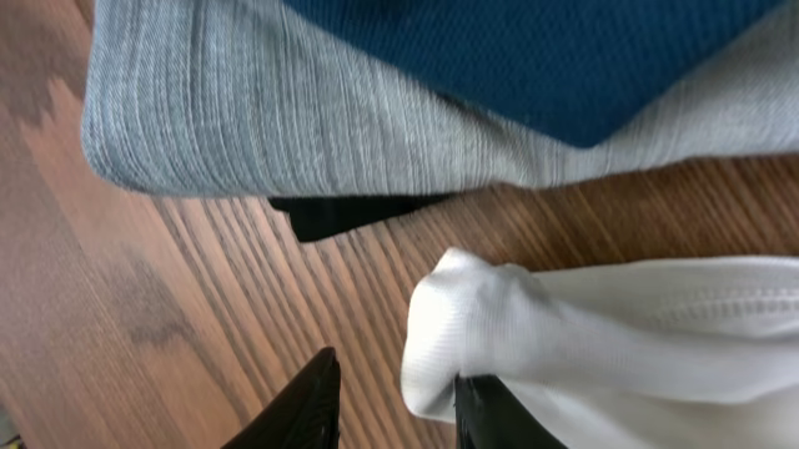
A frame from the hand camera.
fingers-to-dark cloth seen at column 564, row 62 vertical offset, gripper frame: Up: 6.8 centimeters
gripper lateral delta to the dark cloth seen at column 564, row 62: Right: 2.5 centimeters
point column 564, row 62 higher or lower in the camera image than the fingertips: Higher
